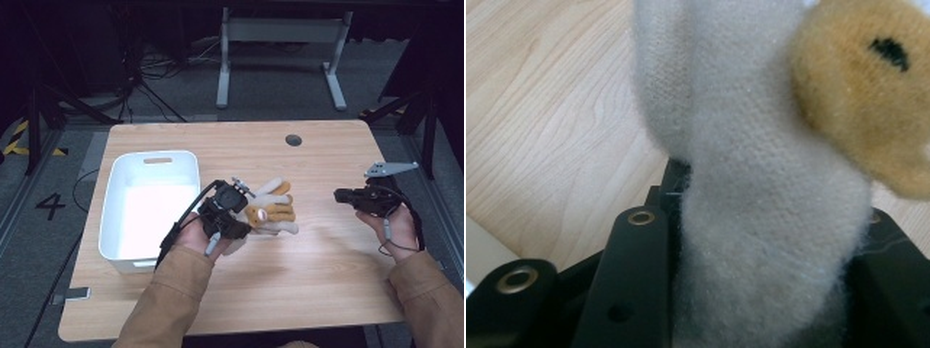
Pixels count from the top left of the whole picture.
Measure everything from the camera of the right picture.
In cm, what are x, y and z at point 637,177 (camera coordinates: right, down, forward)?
(-4.2, 0.3, 22.3)

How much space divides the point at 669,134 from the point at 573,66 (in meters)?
0.196

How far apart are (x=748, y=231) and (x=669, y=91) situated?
0.120ft

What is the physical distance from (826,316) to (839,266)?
0.038 ft

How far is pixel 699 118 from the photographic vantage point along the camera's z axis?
0.224ft

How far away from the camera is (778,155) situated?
0.062m

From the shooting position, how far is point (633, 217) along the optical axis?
80 mm

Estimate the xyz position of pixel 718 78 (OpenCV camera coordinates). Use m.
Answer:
(0.004, -0.019, 0.064)

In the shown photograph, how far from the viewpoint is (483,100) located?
0.760 feet

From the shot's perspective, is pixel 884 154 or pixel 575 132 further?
pixel 575 132

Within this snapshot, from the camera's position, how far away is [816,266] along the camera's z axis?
64 mm

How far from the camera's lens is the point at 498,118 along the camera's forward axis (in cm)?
22.9

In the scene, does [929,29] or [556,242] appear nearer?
[929,29]

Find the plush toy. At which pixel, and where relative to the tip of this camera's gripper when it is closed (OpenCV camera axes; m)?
(755, 190), offset (-0.004, -0.003, -0.048)

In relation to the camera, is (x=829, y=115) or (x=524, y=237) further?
(x=524, y=237)

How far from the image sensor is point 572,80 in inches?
9.36

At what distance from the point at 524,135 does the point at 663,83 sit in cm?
19.1

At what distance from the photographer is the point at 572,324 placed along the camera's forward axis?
0.218 ft
